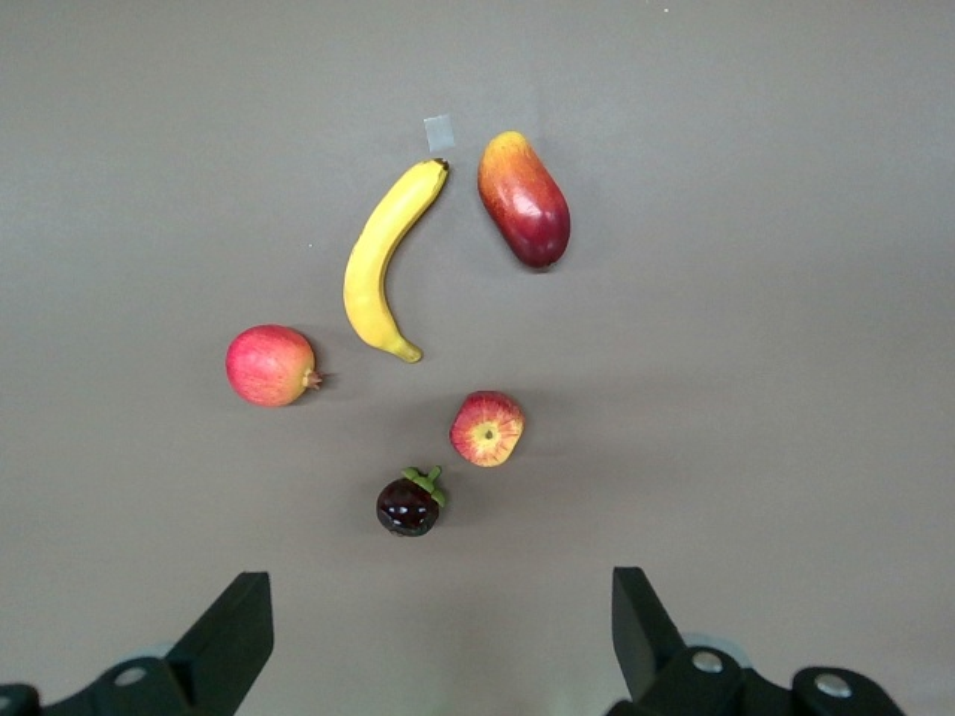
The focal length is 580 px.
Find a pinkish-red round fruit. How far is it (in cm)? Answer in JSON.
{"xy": [270, 358], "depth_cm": 51.8}
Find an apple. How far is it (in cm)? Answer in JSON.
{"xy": [488, 421], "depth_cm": 52.7}
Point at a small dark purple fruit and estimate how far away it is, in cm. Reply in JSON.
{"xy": [409, 500], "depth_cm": 55.5}
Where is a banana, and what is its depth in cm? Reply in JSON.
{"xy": [420, 185], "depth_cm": 51.5}
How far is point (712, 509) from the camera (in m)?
0.601
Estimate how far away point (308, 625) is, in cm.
64.1
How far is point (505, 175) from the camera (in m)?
0.493
